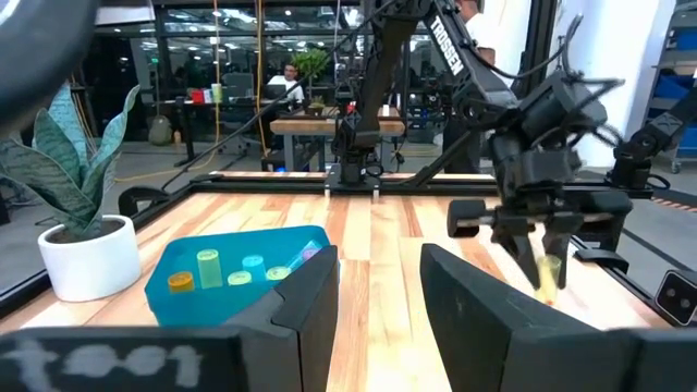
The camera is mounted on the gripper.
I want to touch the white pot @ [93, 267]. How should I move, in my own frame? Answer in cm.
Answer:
You'd move 31.4 cm left, 15.9 cm down and 26.0 cm forward.
